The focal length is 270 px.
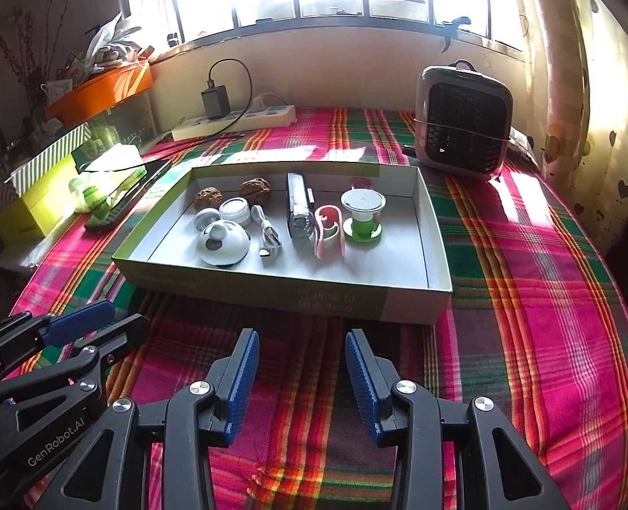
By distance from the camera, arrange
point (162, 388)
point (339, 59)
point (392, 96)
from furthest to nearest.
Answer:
point (392, 96) → point (339, 59) → point (162, 388)

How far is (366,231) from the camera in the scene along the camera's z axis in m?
0.210

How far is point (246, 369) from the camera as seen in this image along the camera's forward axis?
91 millimetres

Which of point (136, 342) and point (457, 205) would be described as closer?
point (136, 342)

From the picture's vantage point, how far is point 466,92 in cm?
21.8

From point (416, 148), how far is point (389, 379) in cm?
30.0

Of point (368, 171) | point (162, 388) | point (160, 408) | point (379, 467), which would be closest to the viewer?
point (160, 408)

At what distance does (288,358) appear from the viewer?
0.495ft

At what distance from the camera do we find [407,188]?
248mm

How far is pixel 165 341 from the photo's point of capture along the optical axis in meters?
0.160

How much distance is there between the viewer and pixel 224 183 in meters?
0.278

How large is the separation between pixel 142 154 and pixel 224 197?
1.204ft

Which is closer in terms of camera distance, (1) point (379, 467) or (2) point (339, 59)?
(1) point (379, 467)

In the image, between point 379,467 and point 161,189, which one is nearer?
point 379,467

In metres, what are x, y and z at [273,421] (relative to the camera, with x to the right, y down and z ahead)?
(-0.021, 0.089, 0.123)

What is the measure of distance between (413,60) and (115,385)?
2.208 ft

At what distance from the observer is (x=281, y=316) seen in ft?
0.563

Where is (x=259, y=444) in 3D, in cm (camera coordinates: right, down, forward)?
(-2.8, 10.0, 11.4)

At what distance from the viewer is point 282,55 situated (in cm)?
45.6

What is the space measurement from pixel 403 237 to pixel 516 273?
0.109 meters

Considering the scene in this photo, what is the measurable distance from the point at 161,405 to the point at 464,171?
0.350m

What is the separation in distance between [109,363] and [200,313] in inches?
3.30

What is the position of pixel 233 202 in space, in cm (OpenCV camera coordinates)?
(-7.4, -4.9, 23.8)
